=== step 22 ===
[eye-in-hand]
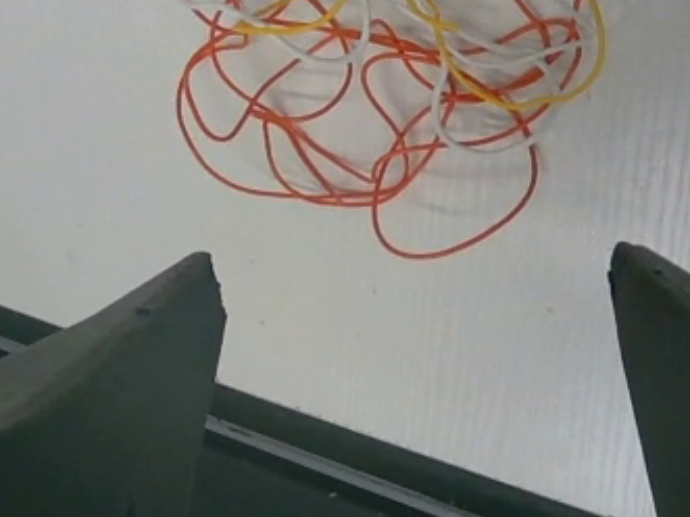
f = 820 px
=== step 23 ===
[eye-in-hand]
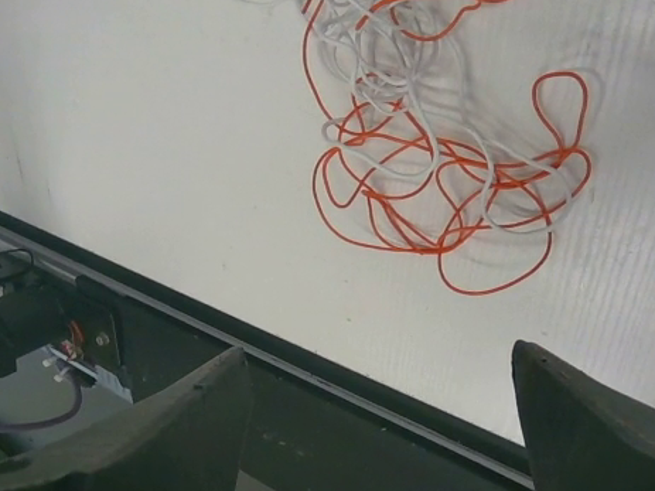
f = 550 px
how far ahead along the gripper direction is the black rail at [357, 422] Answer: 10.4 cm from the fingertips.
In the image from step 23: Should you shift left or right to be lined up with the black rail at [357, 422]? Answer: Going by the photo, left.
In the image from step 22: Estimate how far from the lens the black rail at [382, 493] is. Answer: Estimated at 36.3 cm.
